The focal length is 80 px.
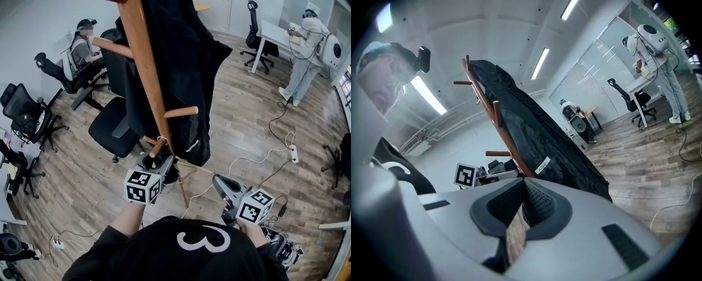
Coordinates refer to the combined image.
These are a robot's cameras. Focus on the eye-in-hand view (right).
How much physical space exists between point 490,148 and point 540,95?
350.0cm

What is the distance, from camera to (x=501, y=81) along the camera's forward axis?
270 mm

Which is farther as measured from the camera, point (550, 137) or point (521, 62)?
point (521, 62)

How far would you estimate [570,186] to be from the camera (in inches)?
8.35

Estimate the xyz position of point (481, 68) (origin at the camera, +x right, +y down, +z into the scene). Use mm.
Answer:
(-220, -346, 305)

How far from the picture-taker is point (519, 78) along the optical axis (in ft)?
10.79

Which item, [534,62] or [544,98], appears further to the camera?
[544,98]

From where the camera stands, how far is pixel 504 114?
27.5 cm

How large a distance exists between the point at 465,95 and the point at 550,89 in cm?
374.8

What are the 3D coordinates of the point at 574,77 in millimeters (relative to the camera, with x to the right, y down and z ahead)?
(1837, -2315, 2458)

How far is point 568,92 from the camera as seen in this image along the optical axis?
3.03 metres

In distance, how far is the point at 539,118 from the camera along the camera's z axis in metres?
0.25

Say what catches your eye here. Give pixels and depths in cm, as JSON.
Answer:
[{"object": "stand", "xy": [502, 132], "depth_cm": 29.4}]

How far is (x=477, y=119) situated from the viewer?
2.74m

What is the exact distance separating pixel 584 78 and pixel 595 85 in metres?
0.46

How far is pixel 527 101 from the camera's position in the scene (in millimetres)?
261

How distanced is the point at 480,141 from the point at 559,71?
4250 mm

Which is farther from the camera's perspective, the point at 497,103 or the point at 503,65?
the point at 503,65
